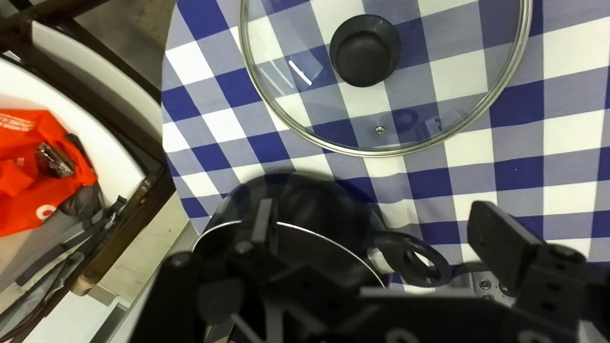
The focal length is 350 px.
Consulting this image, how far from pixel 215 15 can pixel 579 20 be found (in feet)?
1.04

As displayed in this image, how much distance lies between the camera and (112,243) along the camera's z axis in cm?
72.7

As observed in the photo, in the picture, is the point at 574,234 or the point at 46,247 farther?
the point at 46,247

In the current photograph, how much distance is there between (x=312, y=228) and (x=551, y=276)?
10.49 inches

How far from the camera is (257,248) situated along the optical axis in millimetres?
116

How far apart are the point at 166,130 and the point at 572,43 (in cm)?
44.3

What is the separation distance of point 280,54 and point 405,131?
153mm

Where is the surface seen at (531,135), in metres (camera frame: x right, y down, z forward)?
(0.219, -0.036, 0.338)

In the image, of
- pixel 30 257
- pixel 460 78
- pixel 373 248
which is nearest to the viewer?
pixel 460 78

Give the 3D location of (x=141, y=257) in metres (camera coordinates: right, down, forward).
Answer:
(-0.988, 0.512, 2.114)

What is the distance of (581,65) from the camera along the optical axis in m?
0.29

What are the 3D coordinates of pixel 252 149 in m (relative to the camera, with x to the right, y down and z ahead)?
(-0.067, -0.029, 0.446)

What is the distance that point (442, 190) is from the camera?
0.40 meters

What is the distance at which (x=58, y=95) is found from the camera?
73.1cm

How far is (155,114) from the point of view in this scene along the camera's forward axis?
89.9 centimetres

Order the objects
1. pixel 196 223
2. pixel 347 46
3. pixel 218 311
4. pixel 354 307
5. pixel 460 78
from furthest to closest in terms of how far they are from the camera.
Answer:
pixel 196 223 → pixel 460 78 → pixel 347 46 → pixel 218 311 → pixel 354 307

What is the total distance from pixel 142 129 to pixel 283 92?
67.8 centimetres

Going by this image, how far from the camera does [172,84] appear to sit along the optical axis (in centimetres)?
41.8

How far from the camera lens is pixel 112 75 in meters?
0.86

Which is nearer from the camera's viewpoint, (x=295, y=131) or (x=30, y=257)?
(x=295, y=131)

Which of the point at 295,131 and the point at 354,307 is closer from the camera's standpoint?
the point at 354,307

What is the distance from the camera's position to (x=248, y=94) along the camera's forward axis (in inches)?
15.68

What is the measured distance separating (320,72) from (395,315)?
0.30m
